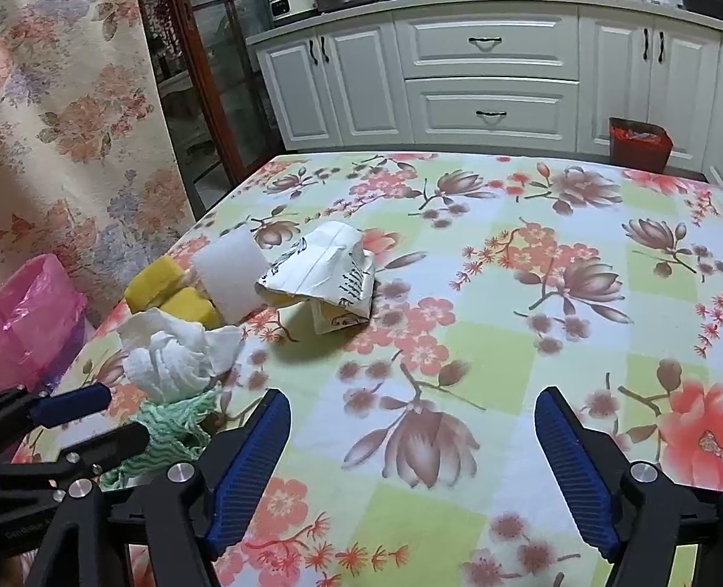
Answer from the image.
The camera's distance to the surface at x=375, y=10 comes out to 127cm.
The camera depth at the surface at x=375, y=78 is 150cm.
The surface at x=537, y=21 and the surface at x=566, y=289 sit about 138cm from each other.
